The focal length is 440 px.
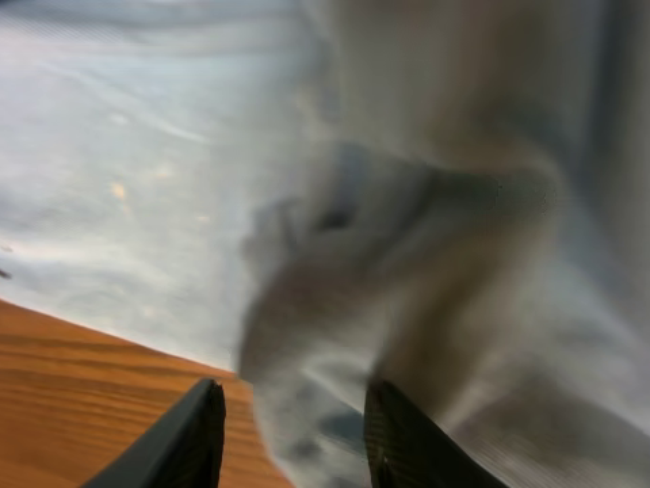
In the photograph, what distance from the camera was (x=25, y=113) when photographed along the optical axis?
0.13 m

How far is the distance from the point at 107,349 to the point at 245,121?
0.12 m

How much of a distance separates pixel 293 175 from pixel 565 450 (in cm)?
11.5

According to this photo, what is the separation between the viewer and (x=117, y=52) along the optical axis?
0.370 feet

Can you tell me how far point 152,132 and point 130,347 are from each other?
0.09m

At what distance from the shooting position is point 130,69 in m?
0.11

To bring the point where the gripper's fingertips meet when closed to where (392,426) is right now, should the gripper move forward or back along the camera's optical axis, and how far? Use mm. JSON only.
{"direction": "back", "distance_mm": 22}

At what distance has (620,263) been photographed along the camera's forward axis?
0.364 feet

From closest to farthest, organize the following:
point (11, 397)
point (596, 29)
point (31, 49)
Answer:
point (596, 29), point (31, 49), point (11, 397)

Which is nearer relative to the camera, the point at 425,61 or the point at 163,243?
the point at 425,61

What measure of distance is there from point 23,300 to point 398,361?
146mm

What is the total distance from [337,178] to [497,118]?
0.04 m

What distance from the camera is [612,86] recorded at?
0.10 metres

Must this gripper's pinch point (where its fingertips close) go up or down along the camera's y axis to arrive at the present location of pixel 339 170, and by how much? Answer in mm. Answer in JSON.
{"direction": "up", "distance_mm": 54}

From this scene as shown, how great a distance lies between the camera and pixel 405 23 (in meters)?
0.10

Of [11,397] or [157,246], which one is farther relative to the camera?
[11,397]

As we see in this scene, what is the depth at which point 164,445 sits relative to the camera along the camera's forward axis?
0.06m

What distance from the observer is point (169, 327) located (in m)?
0.15

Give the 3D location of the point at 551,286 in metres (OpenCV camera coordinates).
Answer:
(0.057, 0.011, 0.115)

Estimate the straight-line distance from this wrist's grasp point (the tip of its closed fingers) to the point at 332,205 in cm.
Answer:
5.3

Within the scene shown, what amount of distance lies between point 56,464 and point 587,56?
29.2 centimetres

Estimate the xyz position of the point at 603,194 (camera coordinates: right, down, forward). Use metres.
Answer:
(0.064, -0.011, 0.106)

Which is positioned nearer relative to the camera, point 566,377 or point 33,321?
point 566,377

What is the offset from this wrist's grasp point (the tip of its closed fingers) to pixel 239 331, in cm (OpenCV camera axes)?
(-2.2, -0.5, 5.2)

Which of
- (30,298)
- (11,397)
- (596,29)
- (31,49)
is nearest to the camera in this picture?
(596,29)

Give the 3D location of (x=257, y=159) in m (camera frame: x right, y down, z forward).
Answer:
(-0.018, -0.023, 0.119)

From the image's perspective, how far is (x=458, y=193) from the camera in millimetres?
110
